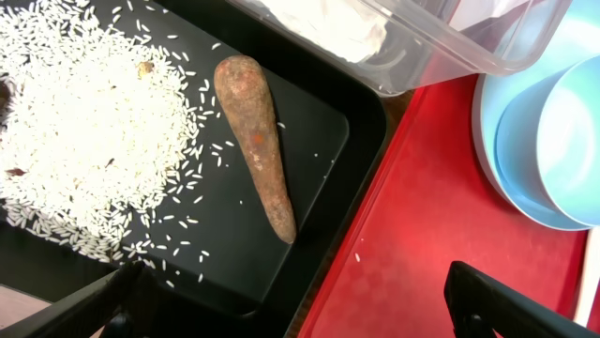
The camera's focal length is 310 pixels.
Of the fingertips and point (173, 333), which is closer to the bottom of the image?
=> Point (173, 333)
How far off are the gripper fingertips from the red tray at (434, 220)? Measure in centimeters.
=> 18.2
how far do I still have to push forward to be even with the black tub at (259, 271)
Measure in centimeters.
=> 9.1
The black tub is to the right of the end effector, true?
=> No
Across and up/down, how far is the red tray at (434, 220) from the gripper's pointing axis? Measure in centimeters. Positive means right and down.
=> [10.8, 7.0]
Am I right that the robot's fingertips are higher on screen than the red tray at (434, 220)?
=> No
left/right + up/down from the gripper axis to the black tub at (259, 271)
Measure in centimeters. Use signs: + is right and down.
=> [-2.8, 8.8]
